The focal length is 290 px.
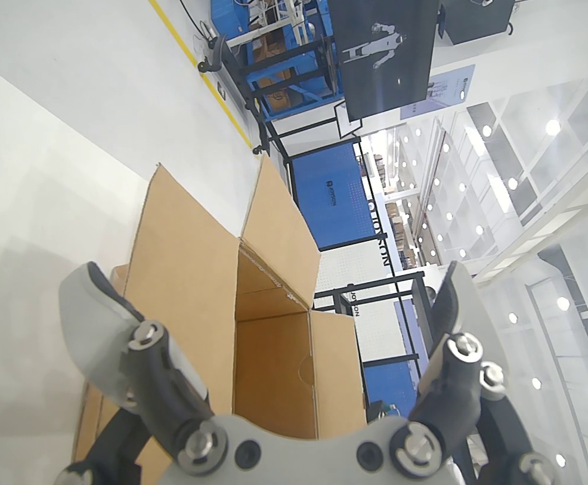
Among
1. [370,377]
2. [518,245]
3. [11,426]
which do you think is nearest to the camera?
[11,426]

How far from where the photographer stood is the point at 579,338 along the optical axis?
12.693 ft

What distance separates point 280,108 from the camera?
3306 millimetres

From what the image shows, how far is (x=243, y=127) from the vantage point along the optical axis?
9.184 feet

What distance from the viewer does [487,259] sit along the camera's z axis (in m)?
4.943

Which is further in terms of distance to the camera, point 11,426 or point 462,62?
point 462,62

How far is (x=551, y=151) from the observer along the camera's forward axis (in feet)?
12.744

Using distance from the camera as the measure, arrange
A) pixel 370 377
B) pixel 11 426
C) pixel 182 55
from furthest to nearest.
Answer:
1. pixel 370 377
2. pixel 182 55
3. pixel 11 426

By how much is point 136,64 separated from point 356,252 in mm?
2576

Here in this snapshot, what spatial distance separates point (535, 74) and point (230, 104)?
3.580 m

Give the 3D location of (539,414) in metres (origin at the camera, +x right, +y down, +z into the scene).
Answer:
(4.117, 2.883, 4.201)

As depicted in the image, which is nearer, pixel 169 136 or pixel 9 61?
pixel 9 61

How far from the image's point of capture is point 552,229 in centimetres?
411.3

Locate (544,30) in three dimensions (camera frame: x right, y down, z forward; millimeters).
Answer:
(2745, -2354, 2832)

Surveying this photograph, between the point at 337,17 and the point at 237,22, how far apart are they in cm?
110.7

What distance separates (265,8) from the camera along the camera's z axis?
9.079 ft

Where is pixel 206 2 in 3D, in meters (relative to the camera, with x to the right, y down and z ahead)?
(-0.812, -2.221, 2.656)

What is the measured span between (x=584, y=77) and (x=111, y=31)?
4.904m

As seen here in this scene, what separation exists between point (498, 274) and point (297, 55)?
520.7 cm

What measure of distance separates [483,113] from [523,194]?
4.819 feet

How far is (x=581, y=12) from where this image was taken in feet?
9.047

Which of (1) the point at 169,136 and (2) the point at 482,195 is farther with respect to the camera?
(2) the point at 482,195

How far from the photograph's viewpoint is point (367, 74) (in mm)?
2536
